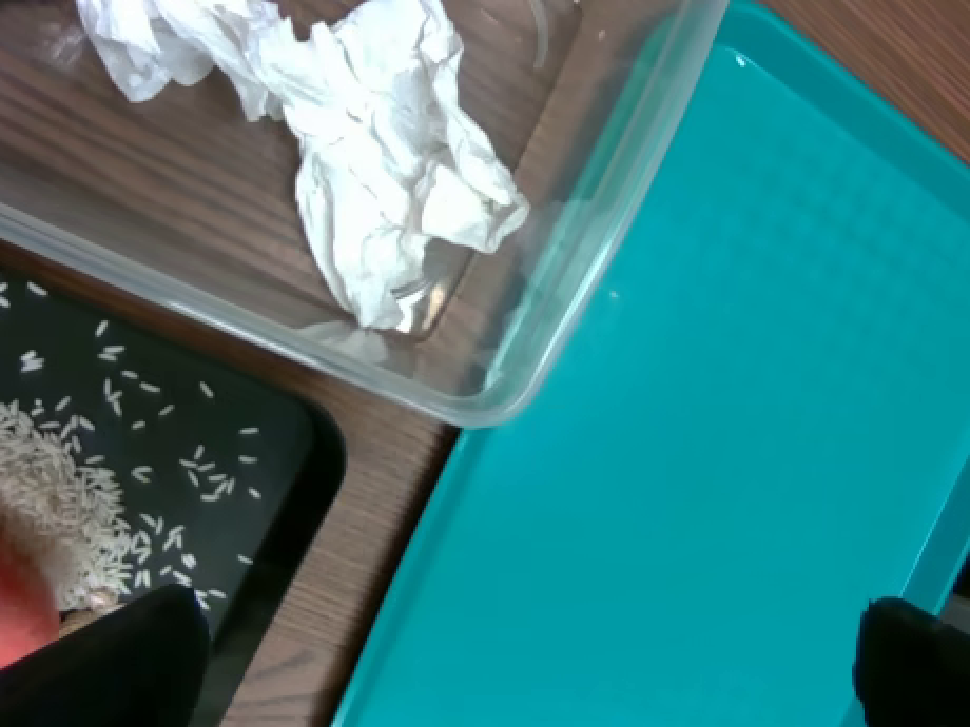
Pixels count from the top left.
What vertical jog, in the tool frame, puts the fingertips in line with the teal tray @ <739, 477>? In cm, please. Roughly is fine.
Down: 12 centimetres.
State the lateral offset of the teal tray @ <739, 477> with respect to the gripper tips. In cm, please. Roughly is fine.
Right: 10 centimetres.
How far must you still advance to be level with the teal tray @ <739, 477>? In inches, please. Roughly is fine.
9 inches.
